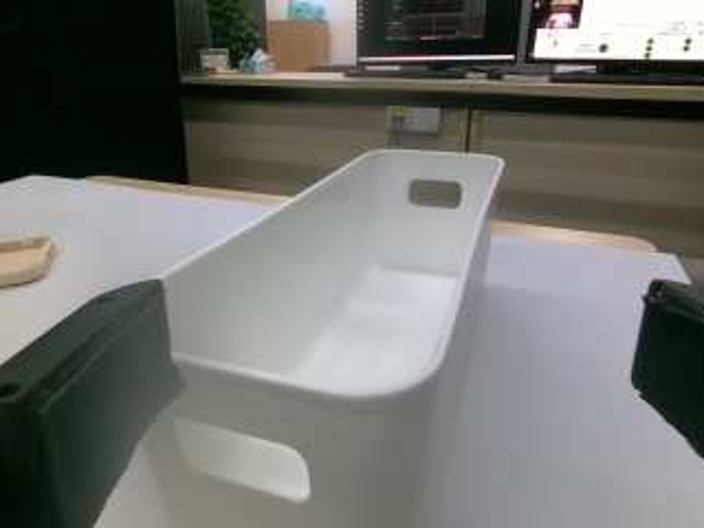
**Question:** Is the spot at pixel (500, 397) located more distant from the camera compared to the spot at pixel (128, 500)? (yes/no)
**Answer:** Yes.

**Question:** Is the glossy white plastic bin at (355, 306) located more distant from the camera compared to the spot at pixel (632, 471)? (yes/no)
**Answer:** Yes.

**Question:** Is the spot at pixel (452, 163) located more distant from the camera compared to the spot at pixel (29, 23)? (yes/no)
**Answer:** No.

**Question:** Work out how far the spot at pixel (348, 128) is from the camera's viewpoint. Use mm. A rough figure will do.
**Answer:** 1619 mm.

**Question:** Quick one: depth of the spot at pixel (119, 144)? Use mm. A rough figure will do.
**Answer:** 1533 mm.

